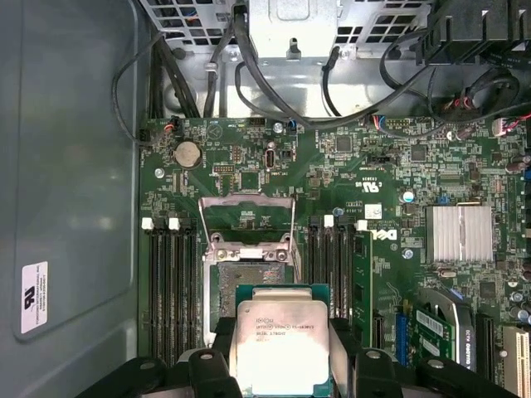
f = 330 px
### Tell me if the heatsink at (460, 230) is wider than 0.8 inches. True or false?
true

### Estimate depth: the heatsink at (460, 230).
9.6 inches

